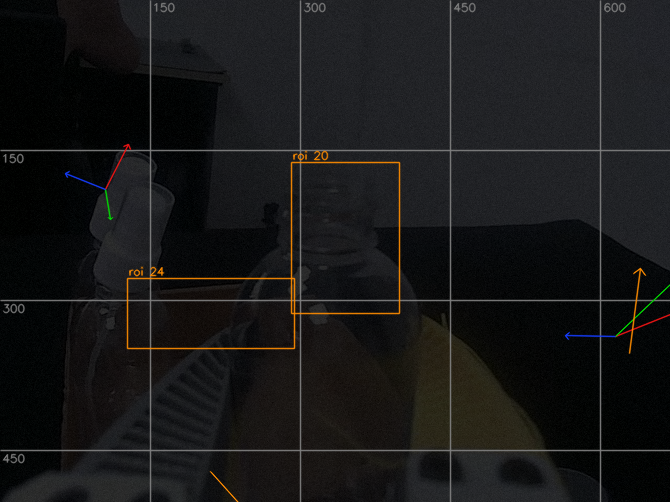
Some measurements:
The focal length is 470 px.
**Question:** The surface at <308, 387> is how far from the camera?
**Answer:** 0.095 m

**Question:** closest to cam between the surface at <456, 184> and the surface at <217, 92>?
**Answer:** the surface at <456, 184>

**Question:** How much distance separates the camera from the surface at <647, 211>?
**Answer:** 0.681 m

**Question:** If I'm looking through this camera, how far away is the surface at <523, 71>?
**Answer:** 0.858 m

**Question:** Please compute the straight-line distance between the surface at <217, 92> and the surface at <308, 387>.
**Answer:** 1.672 m

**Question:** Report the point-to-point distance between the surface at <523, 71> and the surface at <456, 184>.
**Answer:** 0.251 m

